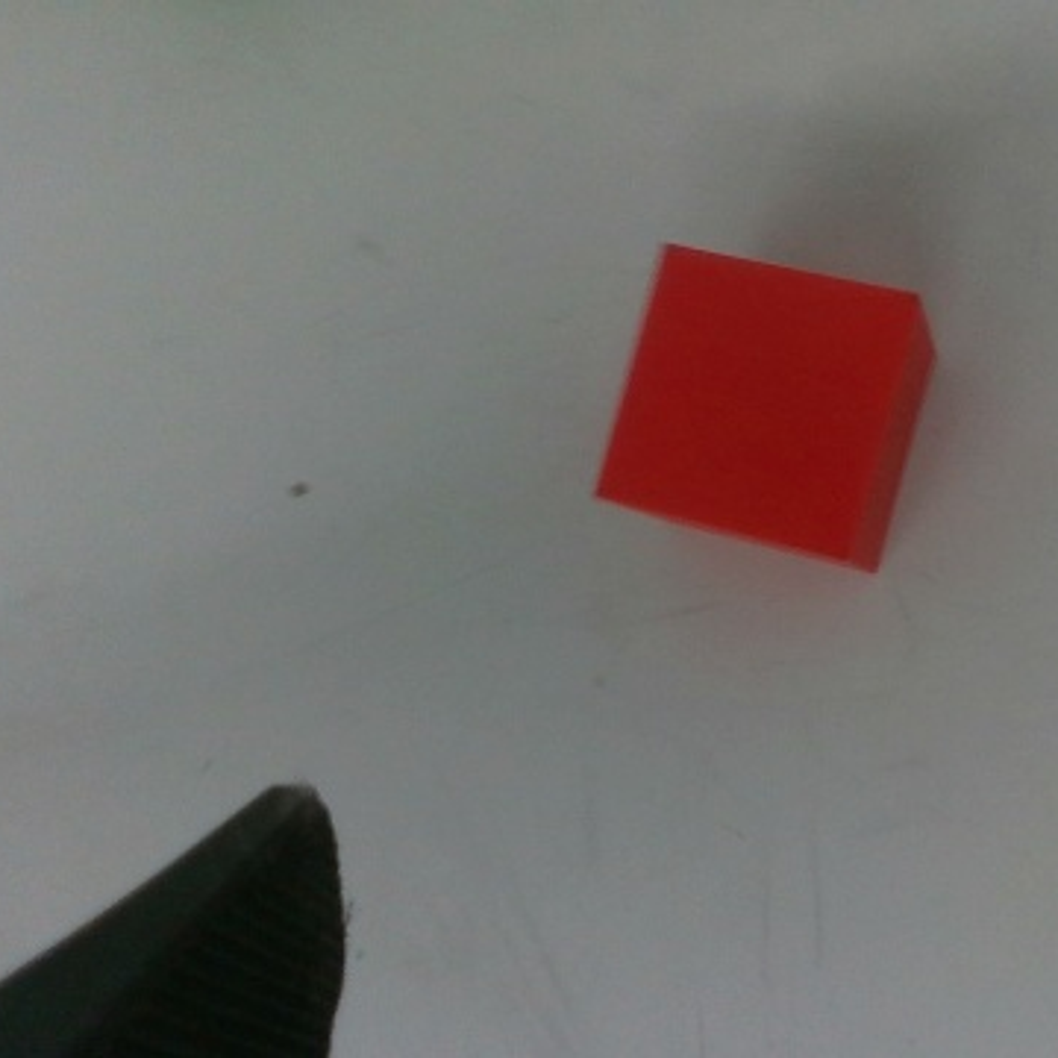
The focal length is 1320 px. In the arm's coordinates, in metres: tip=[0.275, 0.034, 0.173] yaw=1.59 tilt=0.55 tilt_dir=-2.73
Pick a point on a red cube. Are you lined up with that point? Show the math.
Red cube: pixel (780, 351)
Spot straight below the gripper: (874, 809)
Gap right in the image ≈ -0.009 m
Gap up in the image ≈ 0.079 m
Image right, in the arm's axes = (cos(yaw), sin(yaw)) = (cos(1.59), sin(1.59)) = (-0.019, 1.000)
Image up, in the arm's axes = (-sin(yaw), cos(yaw)) = (-1.000, -0.019)
Move = gap right × image right + gap up × image up = -0.009 × (-0.019, 1.000) + 0.079 × (-1.000, -0.019) = (-0.079, -0.011) m
Goal = tip + move = (0.275, 0.034) + (-0.079, -0.011) = (0.196, 0.023) m
Distance to move = √((-0.079)² + (-0.011)²) = 0.080 m
Lined up (within 0.02 m)? 0.080 ≥ 0.02, so no
